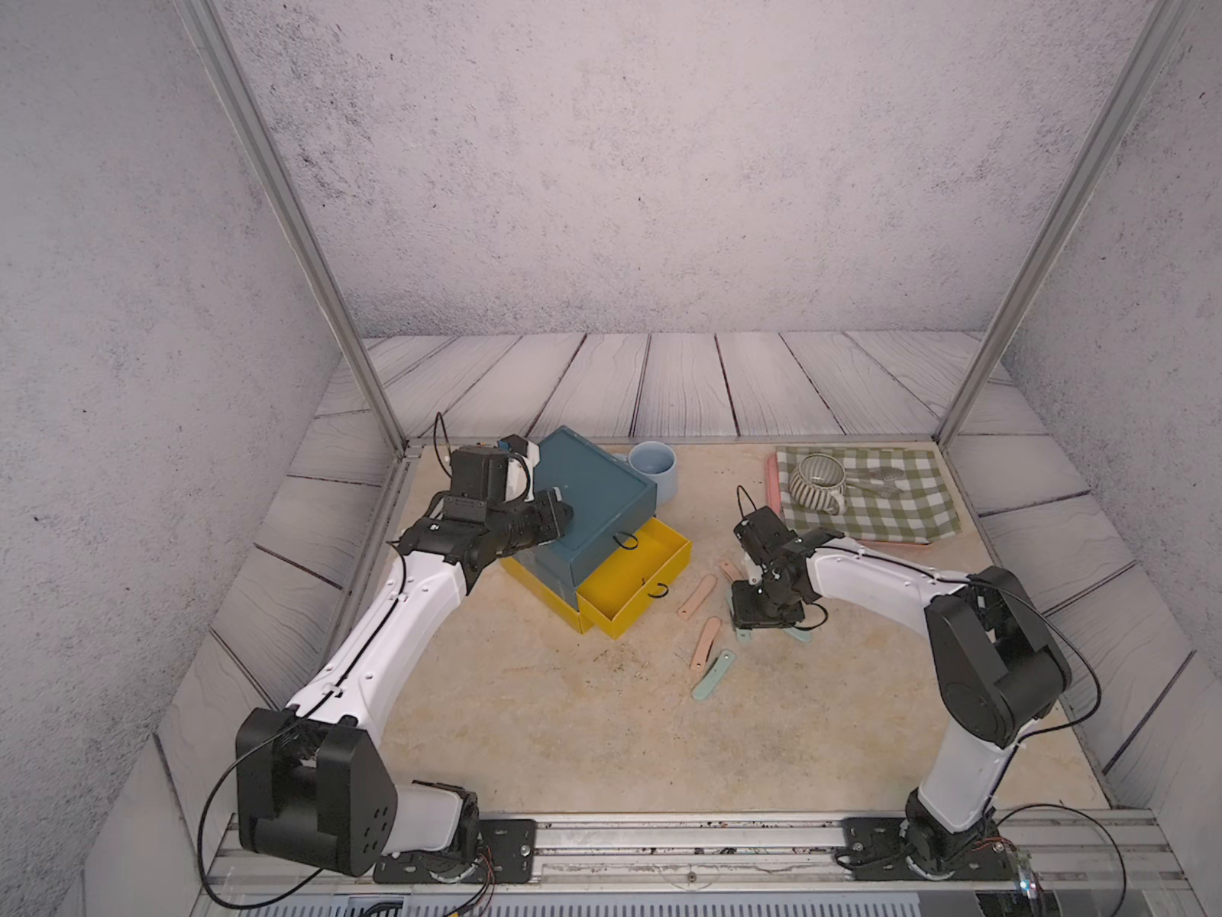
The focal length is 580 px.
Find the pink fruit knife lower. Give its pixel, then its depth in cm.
(709, 632), 94.1 cm
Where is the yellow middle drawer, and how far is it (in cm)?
(638, 581), 85.0 cm
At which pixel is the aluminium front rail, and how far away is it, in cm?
(807, 857), 74.8 cm
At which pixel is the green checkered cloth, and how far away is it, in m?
(894, 493), 1.112 m
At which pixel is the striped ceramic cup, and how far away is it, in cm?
(818, 481), 114.2 cm
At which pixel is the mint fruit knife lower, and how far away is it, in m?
(728, 658), 0.915 m
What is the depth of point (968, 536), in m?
1.081
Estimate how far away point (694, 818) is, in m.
0.777
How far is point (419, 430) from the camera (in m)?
1.259
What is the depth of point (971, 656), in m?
0.484
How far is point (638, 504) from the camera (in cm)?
84.3
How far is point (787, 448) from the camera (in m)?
1.200
